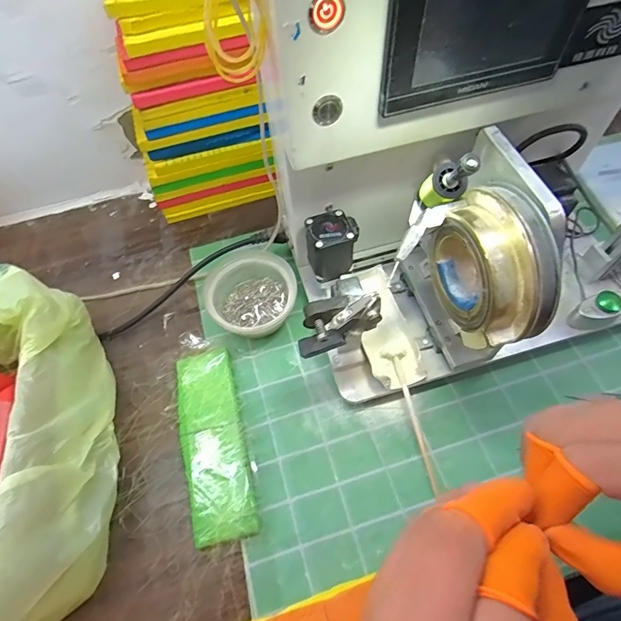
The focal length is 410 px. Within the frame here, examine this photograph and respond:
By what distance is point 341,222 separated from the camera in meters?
0.40

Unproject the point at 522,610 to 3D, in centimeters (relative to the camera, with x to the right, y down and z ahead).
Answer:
(7.6, 10.8, 14.6)

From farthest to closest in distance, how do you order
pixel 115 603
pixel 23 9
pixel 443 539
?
pixel 23 9 > pixel 115 603 > pixel 443 539

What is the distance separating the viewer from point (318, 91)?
27.1cm

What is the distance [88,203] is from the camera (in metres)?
0.57

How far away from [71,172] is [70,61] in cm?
16.0

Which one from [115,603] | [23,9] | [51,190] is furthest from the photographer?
[51,190]

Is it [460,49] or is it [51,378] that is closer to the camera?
[460,49]

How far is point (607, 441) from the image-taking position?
19.0 cm

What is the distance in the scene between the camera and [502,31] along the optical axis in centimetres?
26.9

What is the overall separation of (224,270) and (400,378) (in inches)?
8.65

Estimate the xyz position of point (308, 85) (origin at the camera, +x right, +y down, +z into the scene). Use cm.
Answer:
(-0.1, -14.7, 26.5)

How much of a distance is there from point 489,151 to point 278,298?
0.818ft

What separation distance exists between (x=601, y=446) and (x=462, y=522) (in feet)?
0.27

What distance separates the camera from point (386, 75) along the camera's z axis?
26.9cm

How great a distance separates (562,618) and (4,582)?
0.33 meters

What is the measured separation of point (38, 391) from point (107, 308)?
167 millimetres

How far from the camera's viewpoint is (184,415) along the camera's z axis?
40.6 cm

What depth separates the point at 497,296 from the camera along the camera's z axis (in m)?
0.27

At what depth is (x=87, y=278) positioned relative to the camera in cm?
51.9

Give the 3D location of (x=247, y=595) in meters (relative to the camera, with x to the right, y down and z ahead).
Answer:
(-0.053, 0.239, 0.340)

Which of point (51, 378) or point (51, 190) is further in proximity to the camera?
point (51, 190)

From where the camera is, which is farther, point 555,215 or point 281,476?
point 281,476
